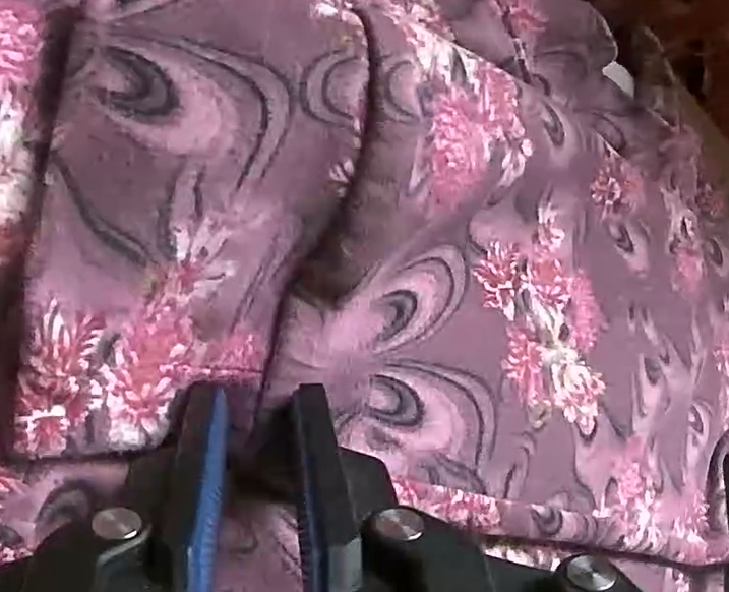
What's the z-distance of point (725, 570) from the camera? In millimeters, please.
247
Estimate the camera's range to point (431, 279). In millimeters, please.
150
Distance of point (719, 119) relative to point (144, 308)? In millimeters, please.
475
How far away does point (663, 252) sit from the point where this was shot? In millimeters, please.
236
the depth at point (719, 119)? In millimeters, please.
423
